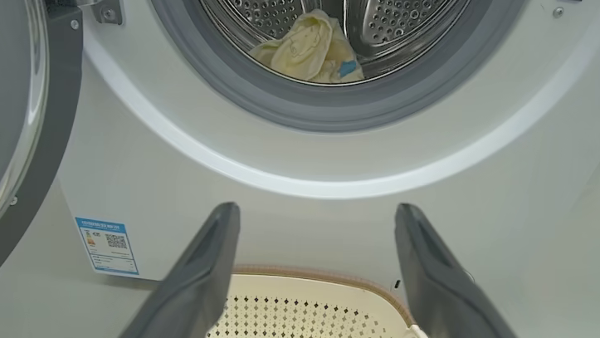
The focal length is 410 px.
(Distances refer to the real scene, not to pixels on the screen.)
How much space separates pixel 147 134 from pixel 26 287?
0.369 metres

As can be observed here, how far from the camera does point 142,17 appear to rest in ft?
1.211

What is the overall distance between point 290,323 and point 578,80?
0.414m

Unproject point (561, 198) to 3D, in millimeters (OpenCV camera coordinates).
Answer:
(283, 32, 426)

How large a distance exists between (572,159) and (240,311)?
407 mm

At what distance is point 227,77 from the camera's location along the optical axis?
1.318 feet

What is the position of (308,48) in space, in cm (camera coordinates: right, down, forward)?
(1.1, -15.5, 51.7)

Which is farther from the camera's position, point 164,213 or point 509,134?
point 164,213

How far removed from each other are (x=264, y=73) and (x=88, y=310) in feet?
1.411

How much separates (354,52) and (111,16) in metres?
0.327

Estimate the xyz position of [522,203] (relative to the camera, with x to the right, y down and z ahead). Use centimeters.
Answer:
(24.5, 3.8, 43.6)

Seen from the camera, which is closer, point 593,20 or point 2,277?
point 593,20

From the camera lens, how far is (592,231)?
0.777 meters

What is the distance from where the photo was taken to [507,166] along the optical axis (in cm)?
40.8

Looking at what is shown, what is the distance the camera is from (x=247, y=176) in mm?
461

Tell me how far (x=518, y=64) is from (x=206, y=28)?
29.5cm

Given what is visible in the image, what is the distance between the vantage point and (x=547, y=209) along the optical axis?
438 millimetres

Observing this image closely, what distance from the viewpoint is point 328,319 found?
0.508m

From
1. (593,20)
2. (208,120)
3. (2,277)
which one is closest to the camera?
(593,20)

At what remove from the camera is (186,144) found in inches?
17.41

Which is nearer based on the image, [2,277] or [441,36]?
[441,36]

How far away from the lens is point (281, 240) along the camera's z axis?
511 millimetres

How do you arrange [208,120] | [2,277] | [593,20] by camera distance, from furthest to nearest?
[2,277] > [208,120] > [593,20]
